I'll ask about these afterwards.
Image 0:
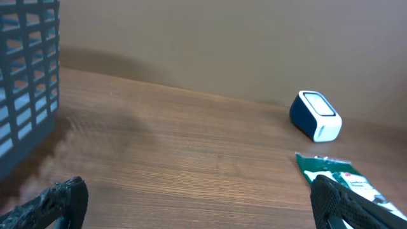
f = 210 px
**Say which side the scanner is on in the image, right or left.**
Right

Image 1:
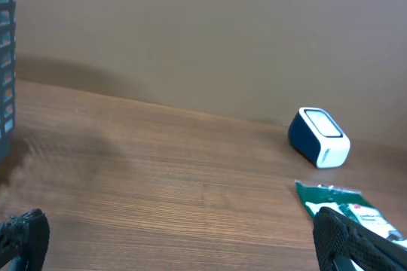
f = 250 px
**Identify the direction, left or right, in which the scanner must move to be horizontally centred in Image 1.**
Left

